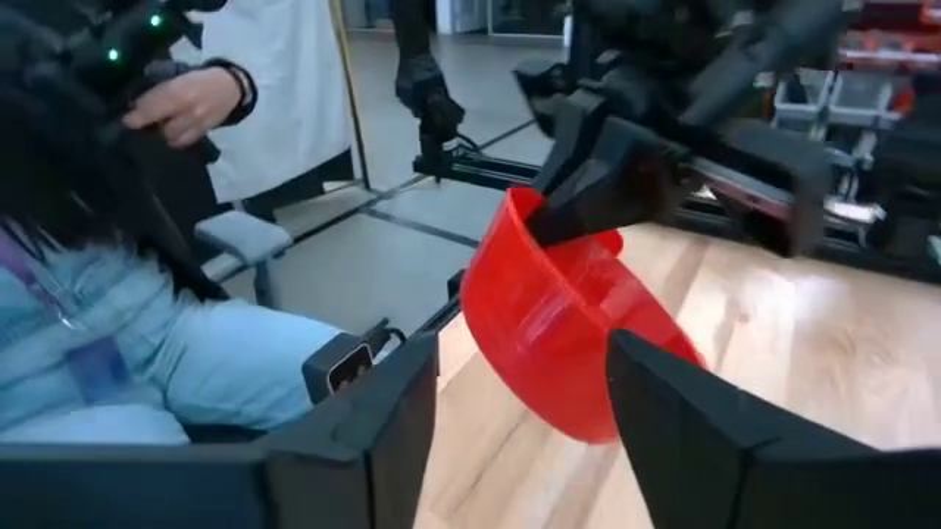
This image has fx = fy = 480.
Ignoring sideways offset, the bowl @ (566, 315) is ahead of the fingertips along the gripper's axis by 1.1 inches.
The arm's lateral step to align the jaws with the bowl @ (566, 315) is 0.7 inches right.
